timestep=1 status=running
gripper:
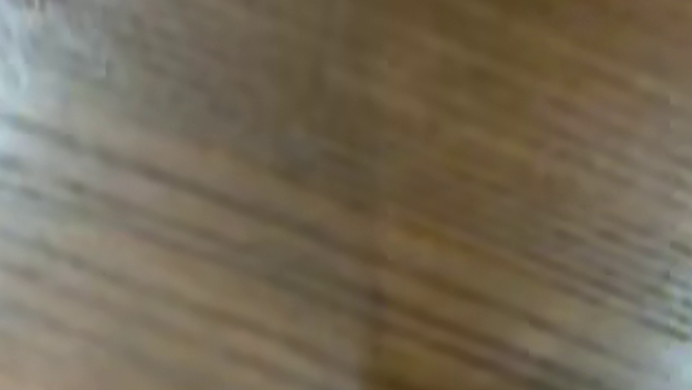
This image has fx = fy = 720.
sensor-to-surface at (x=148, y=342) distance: 9.4 centimetres
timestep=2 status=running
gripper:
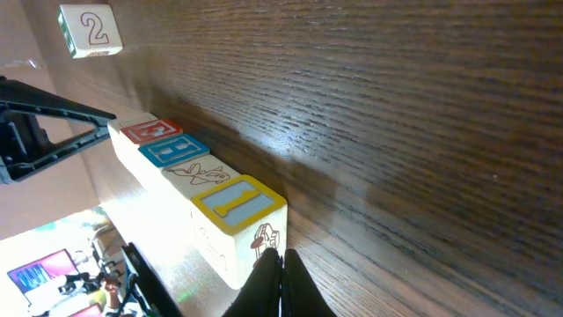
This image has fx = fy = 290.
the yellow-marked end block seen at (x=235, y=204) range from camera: 11.4 centimetres
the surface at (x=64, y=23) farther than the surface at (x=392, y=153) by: 11.4 centimetres
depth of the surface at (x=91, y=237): 214.5 centimetres
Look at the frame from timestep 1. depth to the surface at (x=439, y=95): 6.9 centimetres
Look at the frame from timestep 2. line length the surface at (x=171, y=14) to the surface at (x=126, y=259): 55.3 centimetres
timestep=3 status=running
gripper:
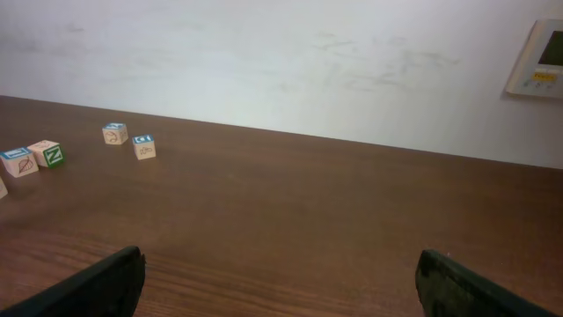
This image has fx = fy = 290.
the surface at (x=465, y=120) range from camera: 56.5 centimetres
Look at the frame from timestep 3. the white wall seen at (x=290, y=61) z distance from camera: 56.8 centimetres
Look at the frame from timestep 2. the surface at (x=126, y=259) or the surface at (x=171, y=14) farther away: the surface at (x=126, y=259)
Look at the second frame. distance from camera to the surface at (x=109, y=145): 38.9 centimetres
